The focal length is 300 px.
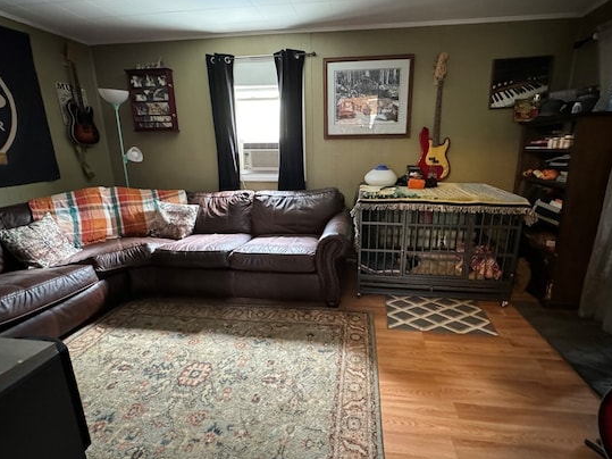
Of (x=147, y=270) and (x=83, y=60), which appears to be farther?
(x=83, y=60)

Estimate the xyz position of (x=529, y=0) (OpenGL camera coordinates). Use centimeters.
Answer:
(176, 180, -216)

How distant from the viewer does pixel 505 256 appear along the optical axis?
7.52 feet

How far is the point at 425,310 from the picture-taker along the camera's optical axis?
233 centimetres

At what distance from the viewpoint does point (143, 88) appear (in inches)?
126

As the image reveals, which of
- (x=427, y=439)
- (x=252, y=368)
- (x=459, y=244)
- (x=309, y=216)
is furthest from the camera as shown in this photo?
(x=309, y=216)

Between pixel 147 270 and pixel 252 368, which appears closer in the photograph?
pixel 252 368

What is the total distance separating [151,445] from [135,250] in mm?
1555

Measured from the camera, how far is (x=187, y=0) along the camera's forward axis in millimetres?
2289

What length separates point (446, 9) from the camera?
234 cm

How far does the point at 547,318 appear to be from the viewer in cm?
214

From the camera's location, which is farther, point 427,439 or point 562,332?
point 562,332

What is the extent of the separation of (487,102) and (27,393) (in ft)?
11.1

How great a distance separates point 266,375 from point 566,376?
1.69 metres

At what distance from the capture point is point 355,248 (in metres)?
2.58

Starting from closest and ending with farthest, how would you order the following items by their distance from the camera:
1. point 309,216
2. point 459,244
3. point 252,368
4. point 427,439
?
point 427,439 < point 252,368 < point 459,244 < point 309,216

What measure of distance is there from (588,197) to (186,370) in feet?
9.60

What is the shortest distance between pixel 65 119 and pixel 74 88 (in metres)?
0.36

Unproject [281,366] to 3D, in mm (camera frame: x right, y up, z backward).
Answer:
(-139, -806, -1821)

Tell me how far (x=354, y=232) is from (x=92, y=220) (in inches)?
93.1

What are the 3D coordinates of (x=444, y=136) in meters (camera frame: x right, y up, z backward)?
(1.37, 0.91, -2.81)

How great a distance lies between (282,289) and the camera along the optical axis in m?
2.44

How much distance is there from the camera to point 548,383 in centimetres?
159
